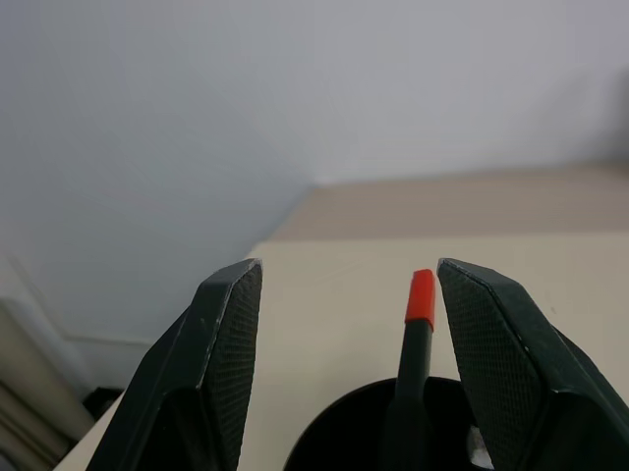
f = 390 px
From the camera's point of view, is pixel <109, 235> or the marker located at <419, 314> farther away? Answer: pixel <109, 235>
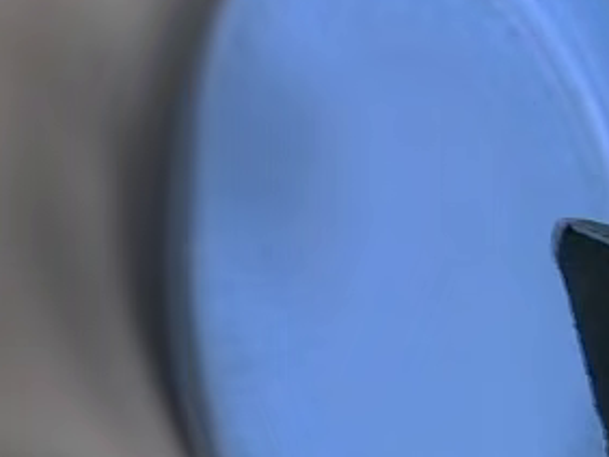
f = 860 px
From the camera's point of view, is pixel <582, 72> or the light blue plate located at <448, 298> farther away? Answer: pixel <582, 72>
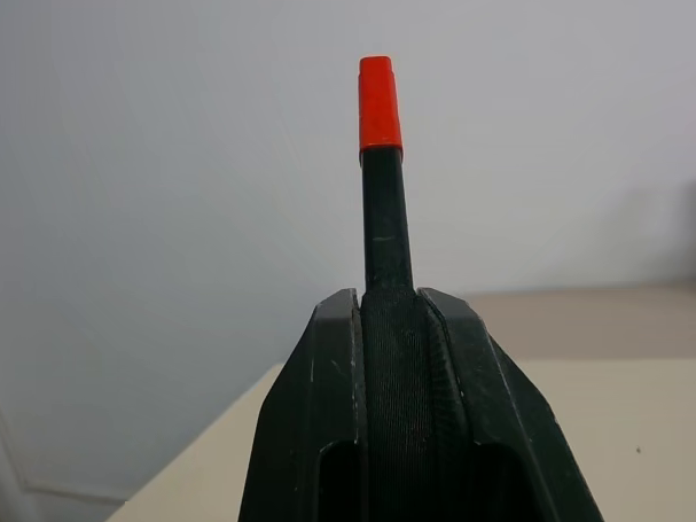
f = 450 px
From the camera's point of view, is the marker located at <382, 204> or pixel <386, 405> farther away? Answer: marker located at <382, 204>
